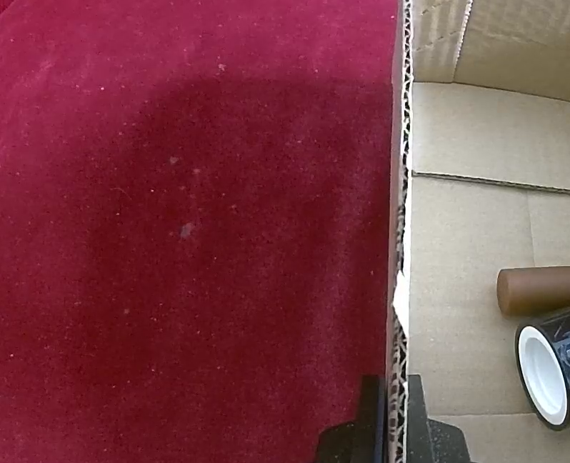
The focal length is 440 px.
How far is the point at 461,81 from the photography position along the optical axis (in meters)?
0.180

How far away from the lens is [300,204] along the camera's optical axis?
17.5 cm

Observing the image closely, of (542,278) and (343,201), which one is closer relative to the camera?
(542,278)

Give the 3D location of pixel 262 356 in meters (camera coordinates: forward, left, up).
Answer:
(0.150, 0.009, -0.043)

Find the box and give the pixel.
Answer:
[403,181]

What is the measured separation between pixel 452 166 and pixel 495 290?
0.054 meters

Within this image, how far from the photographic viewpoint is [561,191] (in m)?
0.155

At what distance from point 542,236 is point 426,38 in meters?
0.094

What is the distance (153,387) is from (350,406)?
73 mm

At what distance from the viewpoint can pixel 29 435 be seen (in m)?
0.151

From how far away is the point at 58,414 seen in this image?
0.153 metres

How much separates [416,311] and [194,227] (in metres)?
0.094

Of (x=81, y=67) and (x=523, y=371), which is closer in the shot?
(x=523, y=371)

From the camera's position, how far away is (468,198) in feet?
0.526

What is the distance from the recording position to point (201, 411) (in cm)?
14.5

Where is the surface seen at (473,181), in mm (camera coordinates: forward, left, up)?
(163, -74, 21)

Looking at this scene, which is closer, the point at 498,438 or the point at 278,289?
the point at 498,438

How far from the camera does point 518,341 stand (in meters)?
0.127
